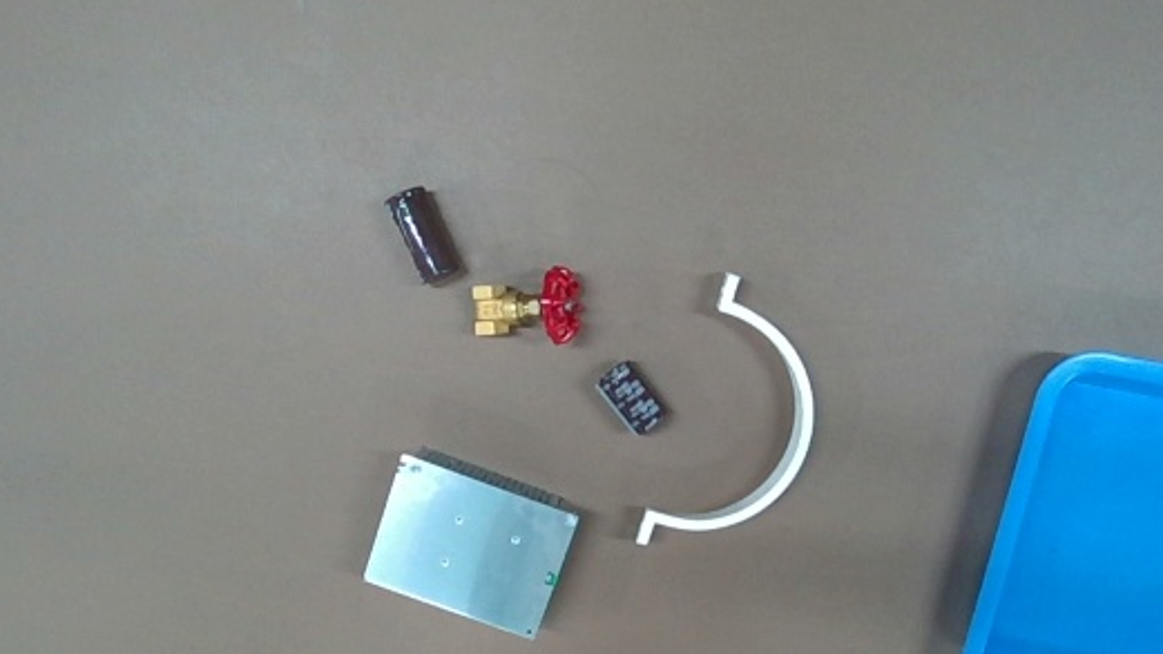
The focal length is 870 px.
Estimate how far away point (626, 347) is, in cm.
61.3
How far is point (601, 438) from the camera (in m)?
0.625
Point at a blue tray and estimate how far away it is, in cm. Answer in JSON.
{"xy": [1128, 608], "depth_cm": 62.7}
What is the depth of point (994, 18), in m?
0.563
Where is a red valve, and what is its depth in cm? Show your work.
Location: (561, 306)
Endpoints: (561, 266), (561, 344)
Span in pixels = 344 - 266 = 78 px
Physical span: about 5.1 cm
Distance = focal length * physical span / span in pixels = 870 * 5.1 / 78 = 56.9 cm
